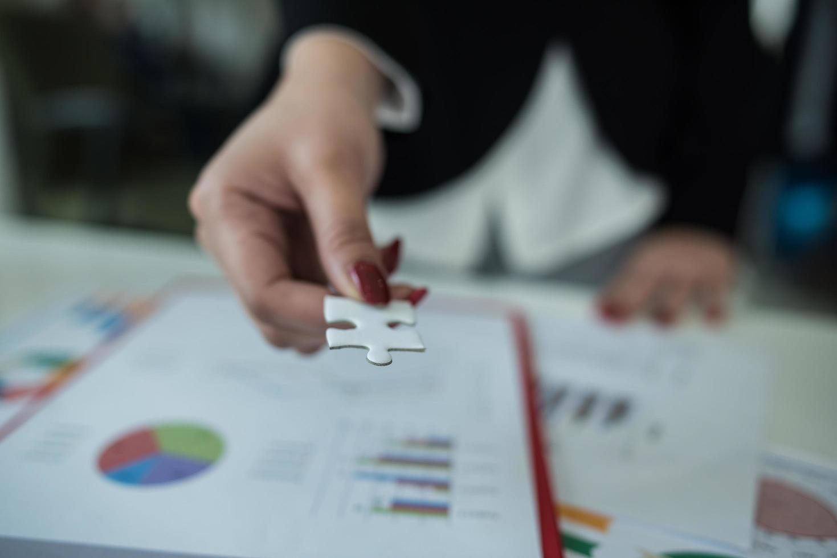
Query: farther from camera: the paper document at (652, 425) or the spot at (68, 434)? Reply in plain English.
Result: Probably the paper document at (652, 425).
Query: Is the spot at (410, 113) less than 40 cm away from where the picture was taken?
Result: no
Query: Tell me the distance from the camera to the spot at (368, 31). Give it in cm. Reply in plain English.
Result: The camera is 85 cm from the spot at (368, 31).
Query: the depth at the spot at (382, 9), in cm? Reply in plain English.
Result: 87 cm.
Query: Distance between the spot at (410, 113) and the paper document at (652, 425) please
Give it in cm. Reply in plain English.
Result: Just about 39 cm.
